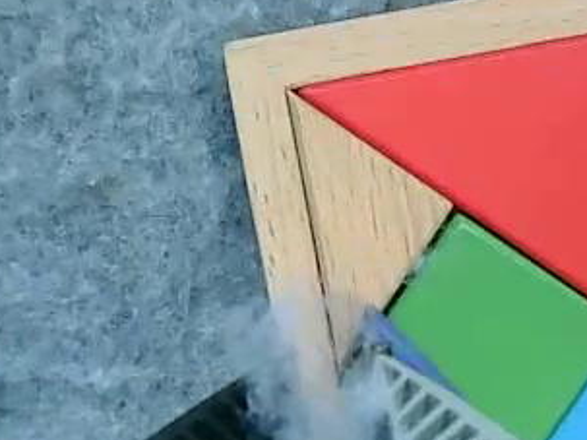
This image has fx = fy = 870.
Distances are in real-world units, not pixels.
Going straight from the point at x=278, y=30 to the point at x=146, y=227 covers 4 centimeters.
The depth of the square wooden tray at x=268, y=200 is 15 centimeters.
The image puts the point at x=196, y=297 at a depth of 16 centimeters.
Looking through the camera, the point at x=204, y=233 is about 16 centimeters away.
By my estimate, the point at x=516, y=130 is 15 centimeters from the camera.
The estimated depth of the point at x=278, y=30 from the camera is 16 centimeters.
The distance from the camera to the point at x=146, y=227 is 16 centimeters.
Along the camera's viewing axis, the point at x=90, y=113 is 16 centimeters out.
